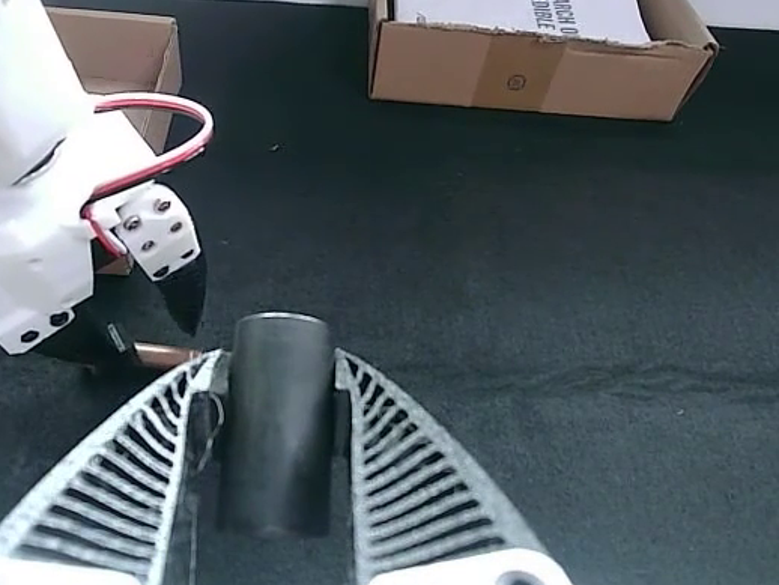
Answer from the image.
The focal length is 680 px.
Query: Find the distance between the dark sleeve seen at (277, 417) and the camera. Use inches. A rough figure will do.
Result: About 5 in.
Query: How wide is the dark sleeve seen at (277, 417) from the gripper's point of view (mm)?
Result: Around 20 mm, I'd say.
